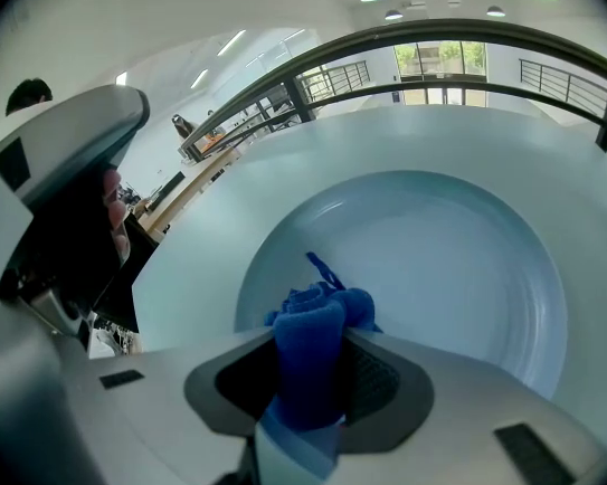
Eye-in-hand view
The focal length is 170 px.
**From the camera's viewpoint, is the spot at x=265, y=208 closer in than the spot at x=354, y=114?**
Yes

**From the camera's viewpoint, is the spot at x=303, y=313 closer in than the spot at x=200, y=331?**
Yes

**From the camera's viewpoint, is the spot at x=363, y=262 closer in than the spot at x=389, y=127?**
Yes

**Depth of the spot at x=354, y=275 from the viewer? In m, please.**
Around 0.146 metres

